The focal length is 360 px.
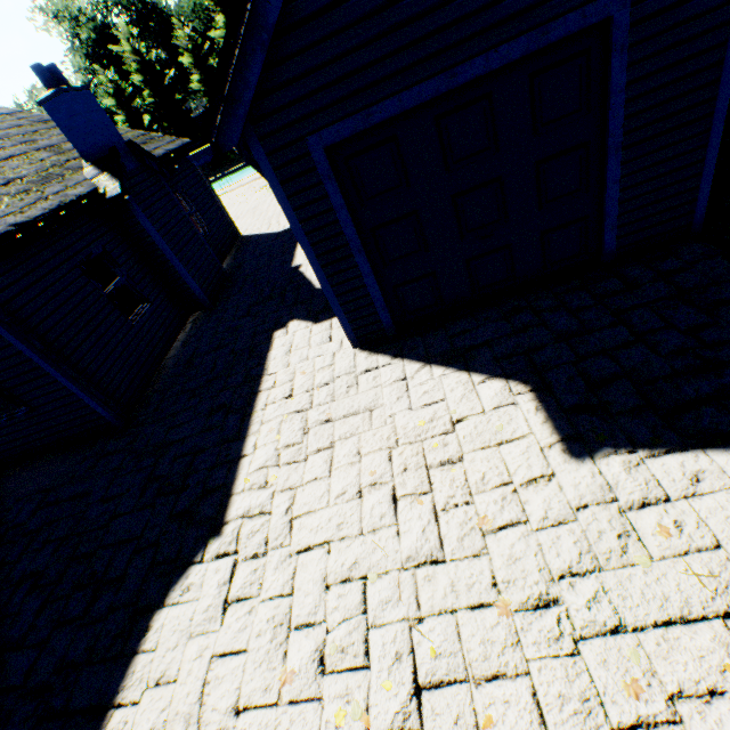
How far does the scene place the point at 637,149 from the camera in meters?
4.41

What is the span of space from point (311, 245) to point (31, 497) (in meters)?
6.66

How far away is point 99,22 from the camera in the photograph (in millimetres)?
47188

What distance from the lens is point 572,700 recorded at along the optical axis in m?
2.35

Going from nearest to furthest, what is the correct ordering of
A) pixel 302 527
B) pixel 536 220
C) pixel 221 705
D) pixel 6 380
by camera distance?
pixel 221 705 → pixel 302 527 → pixel 536 220 → pixel 6 380

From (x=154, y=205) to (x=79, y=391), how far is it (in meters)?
5.21

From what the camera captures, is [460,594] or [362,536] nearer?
[460,594]

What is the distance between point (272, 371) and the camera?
6.55 meters

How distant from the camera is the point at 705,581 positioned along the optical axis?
8.30ft

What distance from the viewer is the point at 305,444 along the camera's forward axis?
4.91m

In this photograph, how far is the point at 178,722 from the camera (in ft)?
10.1

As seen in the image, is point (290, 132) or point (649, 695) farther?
point (290, 132)

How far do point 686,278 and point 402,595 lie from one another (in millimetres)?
5023

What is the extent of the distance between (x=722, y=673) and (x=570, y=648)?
81 cm

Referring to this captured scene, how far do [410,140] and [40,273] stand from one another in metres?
6.68

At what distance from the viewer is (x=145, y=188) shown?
8.99 metres

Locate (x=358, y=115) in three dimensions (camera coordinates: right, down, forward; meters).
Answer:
(-0.07, -2.78, 4.07)

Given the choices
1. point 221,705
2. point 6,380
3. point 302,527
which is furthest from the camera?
point 6,380

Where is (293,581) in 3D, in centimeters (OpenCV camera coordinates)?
(-70, 213, 360)

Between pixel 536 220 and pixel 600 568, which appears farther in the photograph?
pixel 536 220

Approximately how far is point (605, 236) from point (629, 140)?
1165mm

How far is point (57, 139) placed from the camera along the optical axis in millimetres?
9258

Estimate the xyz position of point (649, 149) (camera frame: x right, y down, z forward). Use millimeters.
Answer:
(3448, -2605, 4422)
